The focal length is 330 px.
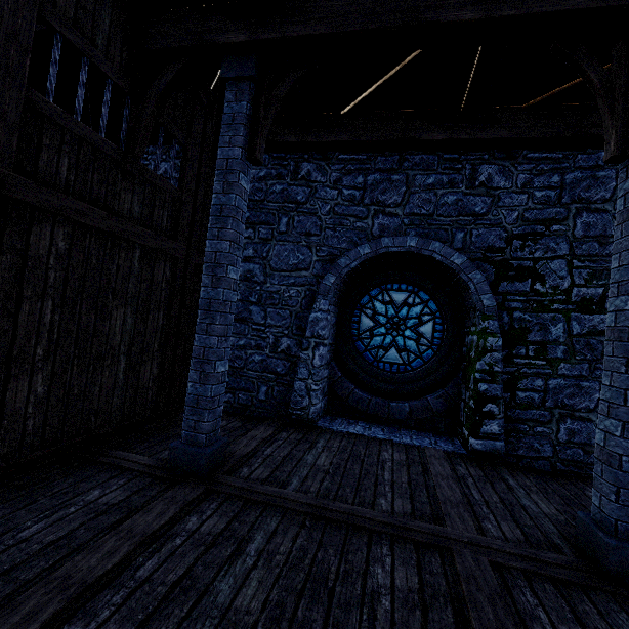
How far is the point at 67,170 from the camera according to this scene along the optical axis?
12.2ft

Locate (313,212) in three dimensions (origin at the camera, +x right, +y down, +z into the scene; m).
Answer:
(-0.02, -2.15, 6.84)

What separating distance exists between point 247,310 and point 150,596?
515cm

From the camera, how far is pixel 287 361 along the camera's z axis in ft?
22.3

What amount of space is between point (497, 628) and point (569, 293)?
5.26 m

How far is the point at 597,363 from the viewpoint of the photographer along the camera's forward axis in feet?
18.2

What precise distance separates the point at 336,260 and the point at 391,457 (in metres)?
3.77

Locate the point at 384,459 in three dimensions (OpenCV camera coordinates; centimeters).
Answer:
(113, 234, 532)

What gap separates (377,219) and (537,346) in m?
3.72

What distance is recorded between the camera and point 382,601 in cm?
254

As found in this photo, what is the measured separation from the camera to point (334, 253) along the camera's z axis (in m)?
6.69

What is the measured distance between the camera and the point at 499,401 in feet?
18.4

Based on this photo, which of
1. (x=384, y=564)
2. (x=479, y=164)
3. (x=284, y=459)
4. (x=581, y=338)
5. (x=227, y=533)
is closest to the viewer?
(x=384, y=564)

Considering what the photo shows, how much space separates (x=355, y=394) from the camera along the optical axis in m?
7.28

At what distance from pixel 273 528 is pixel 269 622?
1027 millimetres

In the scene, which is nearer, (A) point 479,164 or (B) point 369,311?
(A) point 479,164

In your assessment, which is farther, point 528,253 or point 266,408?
point 266,408

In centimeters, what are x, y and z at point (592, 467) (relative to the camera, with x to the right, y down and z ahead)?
(465, 255, 548)

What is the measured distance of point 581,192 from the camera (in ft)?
18.8

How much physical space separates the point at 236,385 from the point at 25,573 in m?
4.62

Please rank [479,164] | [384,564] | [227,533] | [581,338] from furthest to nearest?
[479,164]
[581,338]
[227,533]
[384,564]

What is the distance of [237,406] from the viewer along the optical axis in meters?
6.99

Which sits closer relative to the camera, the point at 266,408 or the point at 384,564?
the point at 384,564
